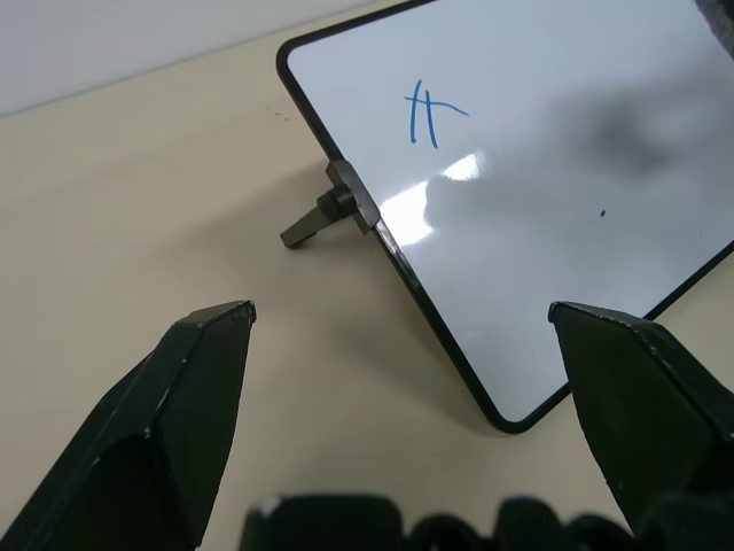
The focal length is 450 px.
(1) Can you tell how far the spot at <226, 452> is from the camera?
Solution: It's roughly 8.3 cm from the lens.
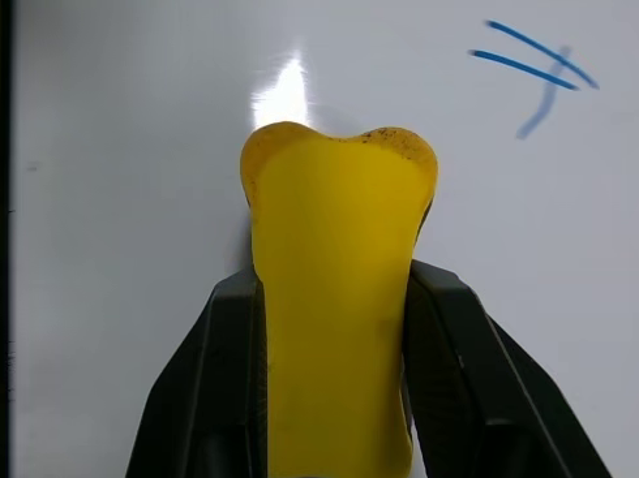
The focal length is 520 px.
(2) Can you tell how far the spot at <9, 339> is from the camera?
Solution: It's roughly 11.8 cm from the lens.
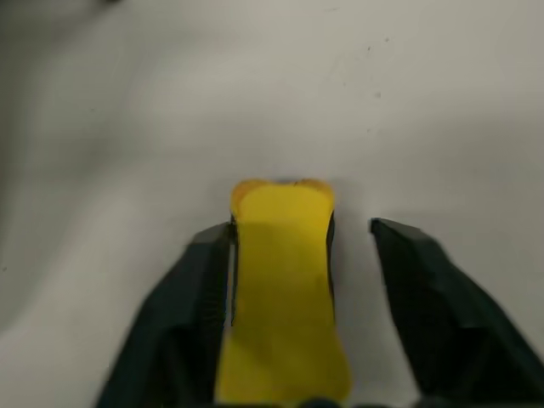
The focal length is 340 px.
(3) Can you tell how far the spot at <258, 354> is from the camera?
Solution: It's roughly 8.9 cm from the lens.
